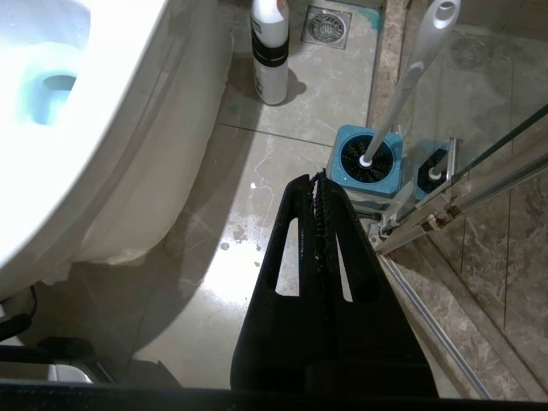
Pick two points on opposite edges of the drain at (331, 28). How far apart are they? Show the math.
Actual span ≈ 9.4 cm
Opposite edges: (304, 23), (347, 31)
Span in pixels = √((347 - 304)² + (31 - 23)²) = 44 px
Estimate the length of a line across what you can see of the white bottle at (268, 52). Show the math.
Actual span ≈ 5.8 cm
Opposite edges: (252, 52), (288, 52)
Span in pixels = 288 - 252 = 36 px
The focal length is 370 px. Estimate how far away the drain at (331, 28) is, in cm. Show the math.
Distance = focal length · actual span / span in pixels = 370 · 9.4 / 44 = 79.0 cm
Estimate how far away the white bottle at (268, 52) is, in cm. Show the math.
Distance = focal length · actual span / span in pixels = 370 · 5.8 / 36 = 59.6 cm
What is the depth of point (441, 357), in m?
0.565
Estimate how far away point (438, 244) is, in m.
0.639
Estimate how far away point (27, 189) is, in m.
0.279
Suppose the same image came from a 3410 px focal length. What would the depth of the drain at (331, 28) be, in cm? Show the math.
Distance = focal length · actual span / span in pixels = 3410 · 9.4 / 44 = 728.5 cm
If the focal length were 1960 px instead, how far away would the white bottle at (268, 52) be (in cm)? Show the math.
Distance = focal length · actual span / span in pixels = 1960 · 5.8 / 36 = 315.8 cm
